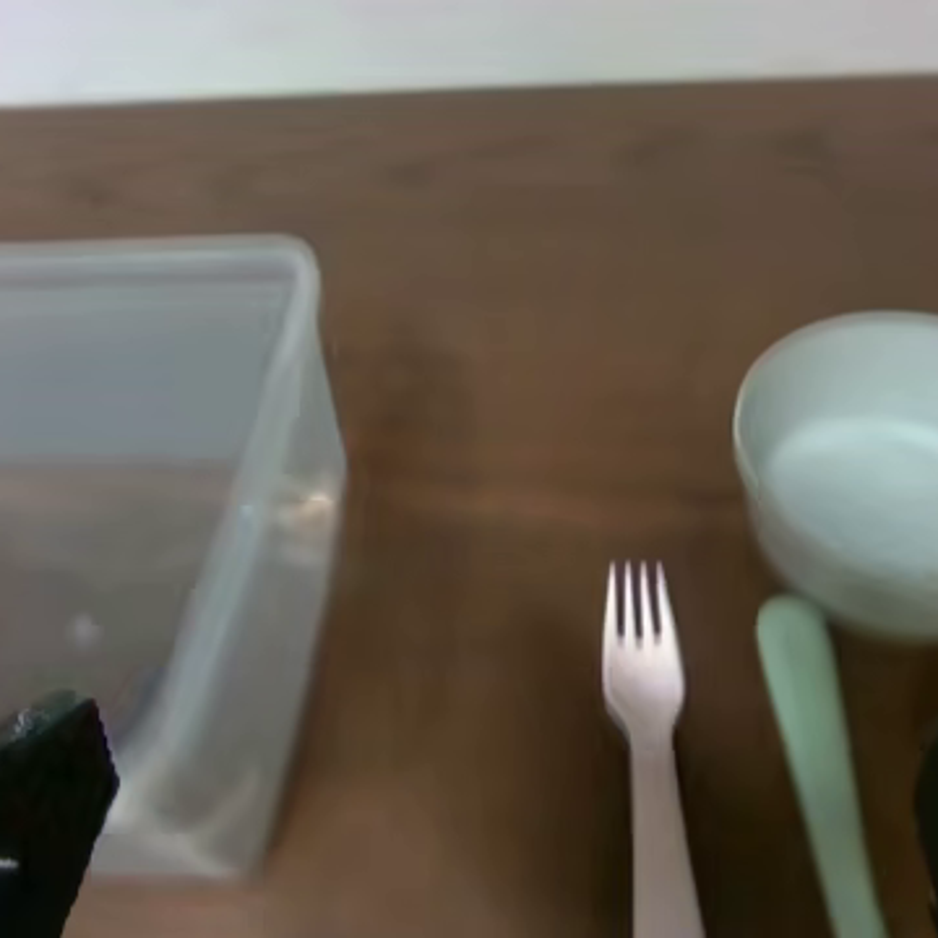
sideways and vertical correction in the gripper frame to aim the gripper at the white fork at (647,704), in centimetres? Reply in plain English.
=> To center the white fork at (647,704) on the tool axis, the gripper moves 4.5 cm to the right and 10.8 cm down.
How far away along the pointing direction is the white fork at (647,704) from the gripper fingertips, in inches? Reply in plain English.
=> Counting only the direction the gripper points, the white fork at (647,704) is ahead of the jaw tips by 5.5 in.
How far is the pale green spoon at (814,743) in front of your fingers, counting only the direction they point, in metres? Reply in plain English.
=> The gripper's remaining advance to be level with the pale green spoon at (814,743) is 0.126 m.
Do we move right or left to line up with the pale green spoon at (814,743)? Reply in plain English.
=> Relative to my fingers, the pale green spoon at (814,743) is on my right.
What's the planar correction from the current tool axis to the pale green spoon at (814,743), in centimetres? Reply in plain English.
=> The in-plane displacement from the gripper axis to the pale green spoon at (814,743) amounts to 9.4 cm to the right and 11.1 cm down.
